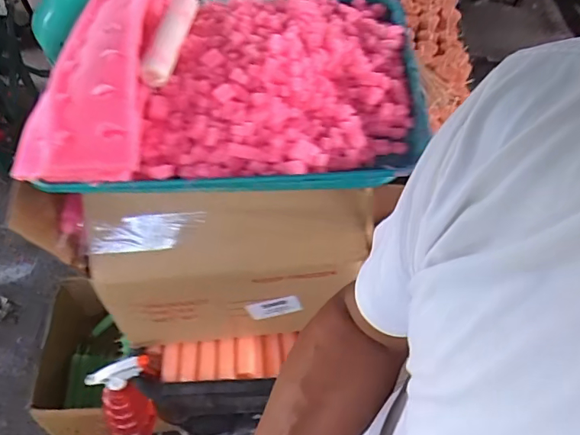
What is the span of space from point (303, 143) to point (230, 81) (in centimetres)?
11.2

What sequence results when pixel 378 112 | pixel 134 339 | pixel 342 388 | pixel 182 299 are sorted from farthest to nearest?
pixel 134 339
pixel 182 299
pixel 378 112
pixel 342 388

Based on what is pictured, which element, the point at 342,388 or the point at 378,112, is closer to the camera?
the point at 342,388

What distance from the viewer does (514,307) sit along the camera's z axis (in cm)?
21.9

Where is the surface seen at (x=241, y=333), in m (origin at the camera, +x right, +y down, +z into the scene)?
(-0.078, 0.184, 0.767)

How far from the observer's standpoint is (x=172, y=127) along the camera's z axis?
0.53 metres

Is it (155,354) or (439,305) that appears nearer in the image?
(439,305)

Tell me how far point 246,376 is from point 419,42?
91.0 cm

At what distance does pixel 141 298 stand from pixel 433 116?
0.71 meters

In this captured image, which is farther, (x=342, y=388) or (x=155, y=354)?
(x=155, y=354)

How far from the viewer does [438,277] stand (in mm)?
255

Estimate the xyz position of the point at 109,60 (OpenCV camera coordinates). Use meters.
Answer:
(-0.199, -0.173, 0.510)

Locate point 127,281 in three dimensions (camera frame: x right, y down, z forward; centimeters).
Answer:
(-20.9, 8.2, 60.6)

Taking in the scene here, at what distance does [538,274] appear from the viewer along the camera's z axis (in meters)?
0.21

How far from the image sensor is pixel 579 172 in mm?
204

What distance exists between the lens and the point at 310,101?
0.53 m

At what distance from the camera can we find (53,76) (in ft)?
1.72

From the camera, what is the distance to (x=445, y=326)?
251 mm

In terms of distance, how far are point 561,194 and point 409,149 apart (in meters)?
0.32

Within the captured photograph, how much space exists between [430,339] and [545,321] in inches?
2.66

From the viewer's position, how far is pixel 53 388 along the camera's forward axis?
1256 mm

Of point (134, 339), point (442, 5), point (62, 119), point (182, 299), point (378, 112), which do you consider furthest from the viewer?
point (442, 5)

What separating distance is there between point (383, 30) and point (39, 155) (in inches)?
16.84
